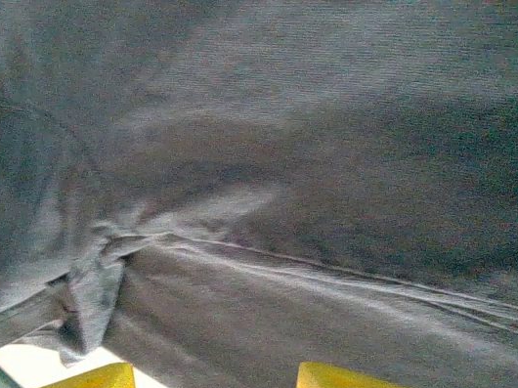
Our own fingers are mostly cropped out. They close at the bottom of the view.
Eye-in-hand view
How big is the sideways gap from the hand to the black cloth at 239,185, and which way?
1.2 cm right.
